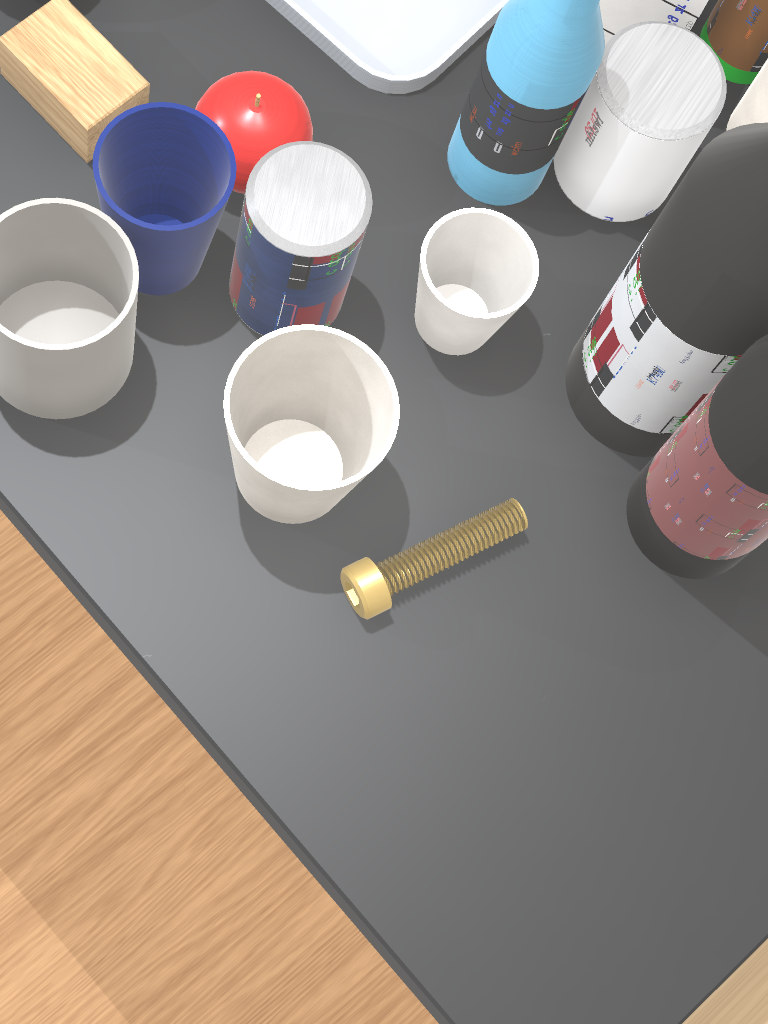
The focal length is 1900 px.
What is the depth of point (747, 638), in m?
1.074
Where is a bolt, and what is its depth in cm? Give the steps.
Pixel: (428, 557)
Edges: (347, 597), (522, 510)
Apparent size = √((522 − 347)² + (597 − 510)²) = 195 px
Physical size ≈ 10.8 cm
Distance = focal length × physical size / apparent size = 1900 × 10.8 / 195 = 105.2 cm
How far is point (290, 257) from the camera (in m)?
0.977
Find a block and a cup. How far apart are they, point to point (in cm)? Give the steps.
Block: at (70, 74), depth ≈ 106.9 cm
Cup: at (165, 187), depth ≈ 106.7 cm
Gap in the image plane ≈ 8.3 cm
Depth gap = 106.9 − 106.7 = 0.2 cm
Straight-line distance = √(gap in the image plane² + depth gap²) = √(8.3² + 0.2²) = 8.3 cm
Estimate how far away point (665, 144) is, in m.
1.045
